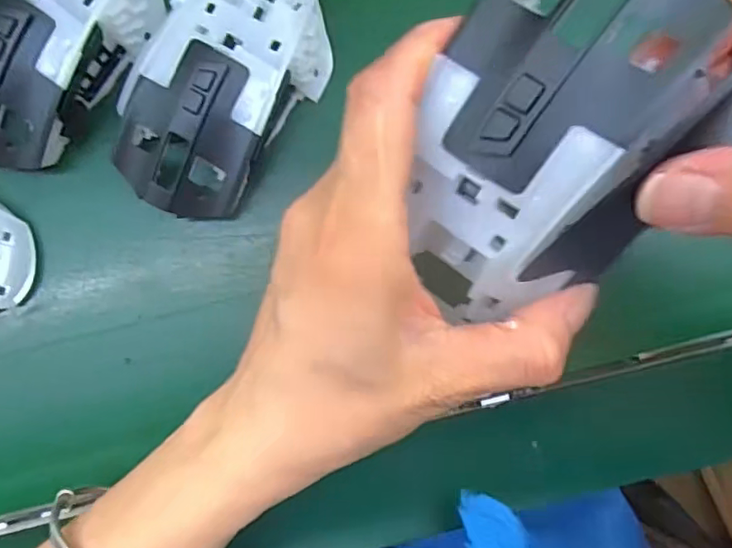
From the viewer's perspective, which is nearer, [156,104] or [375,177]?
[375,177]

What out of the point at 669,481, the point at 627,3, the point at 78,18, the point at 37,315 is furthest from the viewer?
the point at 669,481

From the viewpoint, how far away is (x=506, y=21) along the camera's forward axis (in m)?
0.149

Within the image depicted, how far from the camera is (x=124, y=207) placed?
24.1 cm

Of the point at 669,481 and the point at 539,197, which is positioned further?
the point at 669,481

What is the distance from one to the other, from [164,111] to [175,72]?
0.015 m

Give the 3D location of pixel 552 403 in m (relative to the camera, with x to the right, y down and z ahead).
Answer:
(0.085, 0.059, 0.262)

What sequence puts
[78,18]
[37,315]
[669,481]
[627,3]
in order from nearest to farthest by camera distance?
[627,3]
[78,18]
[37,315]
[669,481]

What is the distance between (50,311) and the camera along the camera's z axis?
24.3 centimetres

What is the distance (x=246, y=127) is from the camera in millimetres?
216

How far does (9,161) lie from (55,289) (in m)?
0.056

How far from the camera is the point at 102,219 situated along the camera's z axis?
0.244m

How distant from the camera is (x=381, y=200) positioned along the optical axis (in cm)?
14.4

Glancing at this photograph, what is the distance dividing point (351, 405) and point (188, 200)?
0.400 ft

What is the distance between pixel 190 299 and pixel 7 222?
8.1cm

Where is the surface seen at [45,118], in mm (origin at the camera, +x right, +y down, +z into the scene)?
(-126, -61, 218)

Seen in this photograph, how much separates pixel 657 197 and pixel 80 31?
0.202 m

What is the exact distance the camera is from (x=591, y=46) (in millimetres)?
140

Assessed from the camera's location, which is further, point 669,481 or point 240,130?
point 669,481

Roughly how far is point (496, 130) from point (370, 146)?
0.031m

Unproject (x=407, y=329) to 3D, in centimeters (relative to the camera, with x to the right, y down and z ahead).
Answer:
(1.1, 1.6, 16.0)

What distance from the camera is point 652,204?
0.138 meters

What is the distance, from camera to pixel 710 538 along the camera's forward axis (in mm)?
404
